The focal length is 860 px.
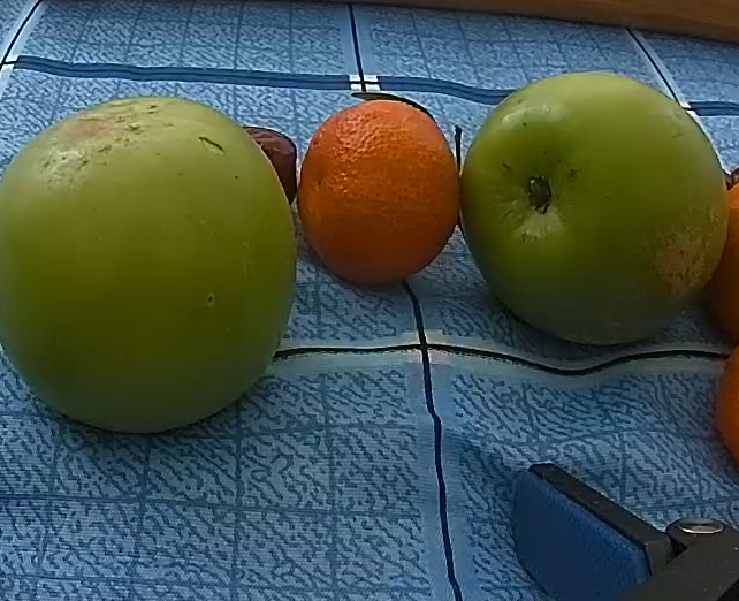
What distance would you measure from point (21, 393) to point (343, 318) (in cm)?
6.7

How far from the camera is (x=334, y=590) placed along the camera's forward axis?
136 millimetres

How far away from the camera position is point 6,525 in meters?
0.13

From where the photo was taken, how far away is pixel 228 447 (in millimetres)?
154

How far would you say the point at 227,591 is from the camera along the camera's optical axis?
5.25 inches

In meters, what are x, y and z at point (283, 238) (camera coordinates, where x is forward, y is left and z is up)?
(0.148, 0.015, 0.011)

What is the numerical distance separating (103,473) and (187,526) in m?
0.02

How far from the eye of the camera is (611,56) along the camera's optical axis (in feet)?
0.94

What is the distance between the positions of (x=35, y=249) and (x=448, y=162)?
3.49 inches

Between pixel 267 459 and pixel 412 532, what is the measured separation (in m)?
0.03

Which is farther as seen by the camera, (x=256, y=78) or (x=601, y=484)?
(x=256, y=78)

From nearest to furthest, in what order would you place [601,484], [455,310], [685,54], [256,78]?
[601,484]
[455,310]
[256,78]
[685,54]

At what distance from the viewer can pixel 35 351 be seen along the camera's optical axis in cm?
13.6

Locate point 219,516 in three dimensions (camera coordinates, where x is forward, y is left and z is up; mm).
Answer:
(143, 25, -37)

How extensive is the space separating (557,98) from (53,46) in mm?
161

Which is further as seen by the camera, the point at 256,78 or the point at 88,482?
the point at 256,78

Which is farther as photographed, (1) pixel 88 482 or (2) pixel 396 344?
(2) pixel 396 344

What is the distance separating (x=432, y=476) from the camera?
0.15 m

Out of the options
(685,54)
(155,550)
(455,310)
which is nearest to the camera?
(155,550)

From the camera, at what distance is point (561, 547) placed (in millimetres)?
126

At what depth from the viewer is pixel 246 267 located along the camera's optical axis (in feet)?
0.46

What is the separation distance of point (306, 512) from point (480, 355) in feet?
0.17

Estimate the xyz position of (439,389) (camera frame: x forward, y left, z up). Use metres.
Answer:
(0.169, -0.014, -0.017)
